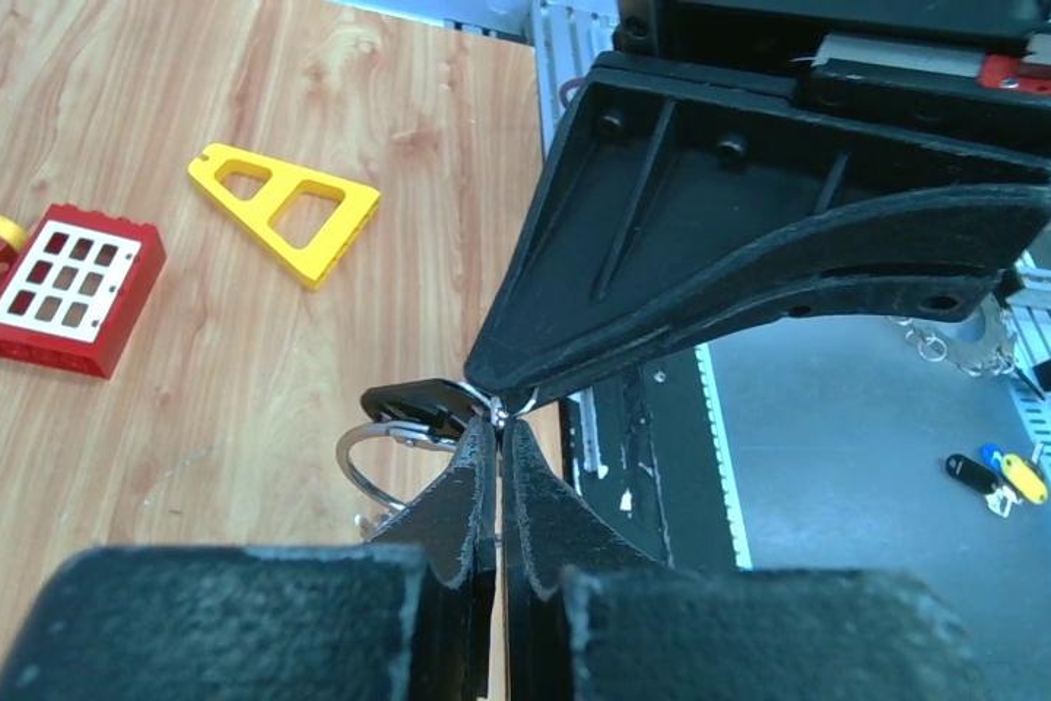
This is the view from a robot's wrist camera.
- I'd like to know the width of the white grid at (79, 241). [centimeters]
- approx. 5.7 centimeters
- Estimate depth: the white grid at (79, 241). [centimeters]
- approx. 38.4 centimeters
